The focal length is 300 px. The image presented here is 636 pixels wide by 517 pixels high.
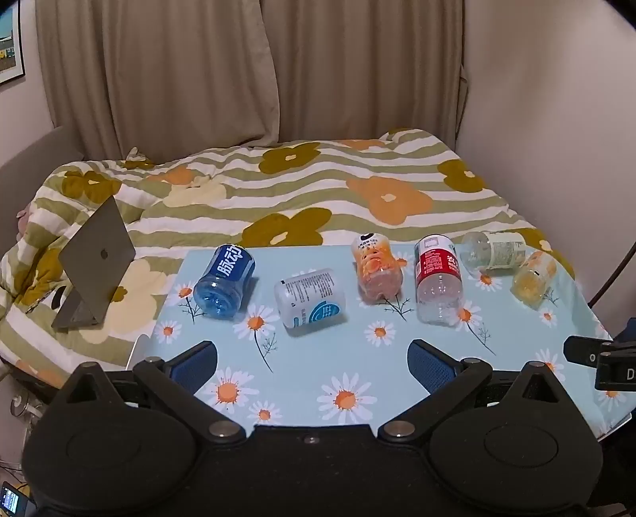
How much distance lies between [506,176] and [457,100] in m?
0.471

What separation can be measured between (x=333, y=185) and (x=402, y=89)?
0.838 metres

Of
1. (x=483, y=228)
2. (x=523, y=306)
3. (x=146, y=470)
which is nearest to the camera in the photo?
(x=146, y=470)

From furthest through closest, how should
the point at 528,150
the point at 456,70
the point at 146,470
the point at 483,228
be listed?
1. the point at 456,70
2. the point at 528,150
3. the point at 483,228
4. the point at 146,470

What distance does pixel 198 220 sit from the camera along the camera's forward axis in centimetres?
87.8

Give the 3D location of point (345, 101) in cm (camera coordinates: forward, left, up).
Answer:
(126.1, -15.6, 85.3)

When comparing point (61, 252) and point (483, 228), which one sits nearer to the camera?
point (61, 252)

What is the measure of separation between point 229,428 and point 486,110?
1423mm

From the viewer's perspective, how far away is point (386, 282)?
0.379 m

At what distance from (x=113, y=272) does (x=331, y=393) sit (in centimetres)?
67.6

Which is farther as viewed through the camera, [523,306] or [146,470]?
[523,306]

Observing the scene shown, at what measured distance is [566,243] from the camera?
2.339 ft

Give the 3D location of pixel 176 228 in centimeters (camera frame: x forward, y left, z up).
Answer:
(86.0, 43.2, 15.3)

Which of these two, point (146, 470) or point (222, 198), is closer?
point (146, 470)

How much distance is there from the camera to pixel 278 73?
1.096 metres

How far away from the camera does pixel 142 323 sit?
60.6 cm

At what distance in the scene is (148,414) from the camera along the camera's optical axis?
6.0cm

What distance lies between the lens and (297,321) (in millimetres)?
349

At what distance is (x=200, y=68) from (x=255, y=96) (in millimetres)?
312

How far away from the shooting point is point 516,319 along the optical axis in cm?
36.0

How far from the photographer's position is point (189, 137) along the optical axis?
4.199 ft

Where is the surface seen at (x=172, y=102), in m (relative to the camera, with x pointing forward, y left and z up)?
(1.149, 0.689, 0.848)

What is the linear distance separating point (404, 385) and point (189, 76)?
145.9 centimetres
